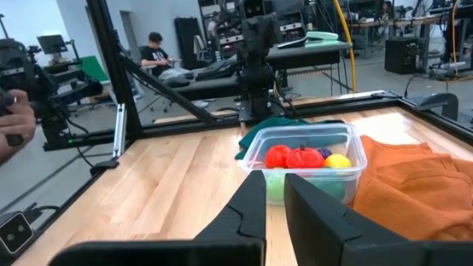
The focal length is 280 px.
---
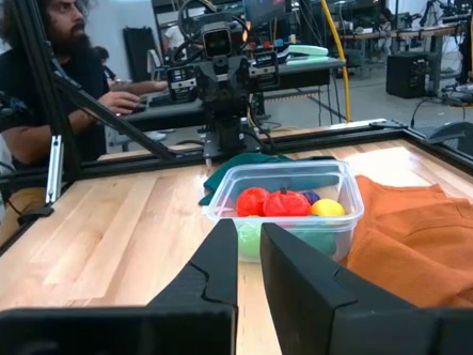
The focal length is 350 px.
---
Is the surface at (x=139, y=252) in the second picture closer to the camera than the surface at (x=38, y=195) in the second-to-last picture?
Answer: yes
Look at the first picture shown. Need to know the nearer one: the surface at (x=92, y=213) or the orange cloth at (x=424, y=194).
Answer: the orange cloth at (x=424, y=194)
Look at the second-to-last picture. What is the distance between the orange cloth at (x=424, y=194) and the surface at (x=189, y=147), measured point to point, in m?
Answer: 0.490 m
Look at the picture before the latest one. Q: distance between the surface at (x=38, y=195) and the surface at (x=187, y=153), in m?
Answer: 2.552 m
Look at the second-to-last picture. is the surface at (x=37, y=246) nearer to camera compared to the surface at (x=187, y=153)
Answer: yes
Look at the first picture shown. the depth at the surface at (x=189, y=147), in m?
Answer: 0.675 m
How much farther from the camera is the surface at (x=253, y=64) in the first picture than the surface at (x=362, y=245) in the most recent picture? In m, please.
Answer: 0.372 m
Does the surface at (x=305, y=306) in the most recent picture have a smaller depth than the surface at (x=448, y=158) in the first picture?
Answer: yes
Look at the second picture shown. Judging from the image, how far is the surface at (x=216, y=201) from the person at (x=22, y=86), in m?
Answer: 0.621 m
